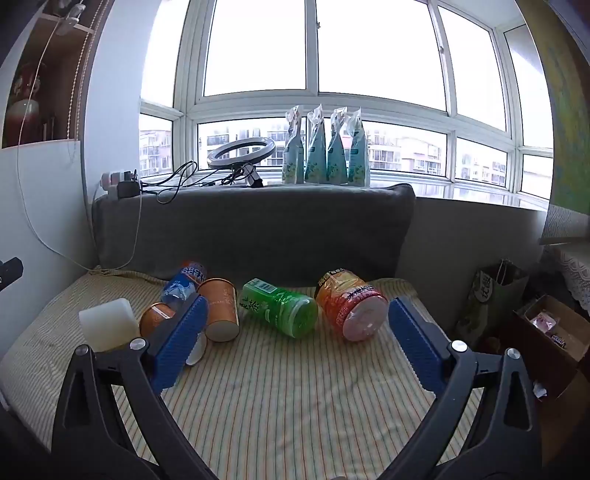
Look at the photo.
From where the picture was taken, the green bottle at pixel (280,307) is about 31.0 centimeters away.
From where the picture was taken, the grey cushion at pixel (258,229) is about 47.4 centimeters away.
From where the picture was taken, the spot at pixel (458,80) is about 95.9 centimeters away.
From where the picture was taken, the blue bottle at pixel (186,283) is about 35.8 centimeters away.
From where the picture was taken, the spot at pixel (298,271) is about 50.3 centimeters away.
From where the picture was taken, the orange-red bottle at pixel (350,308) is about 27.9 centimeters away.
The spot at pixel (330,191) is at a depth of 46.0 centimeters.
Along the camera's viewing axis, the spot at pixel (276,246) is 48.6 centimeters out.
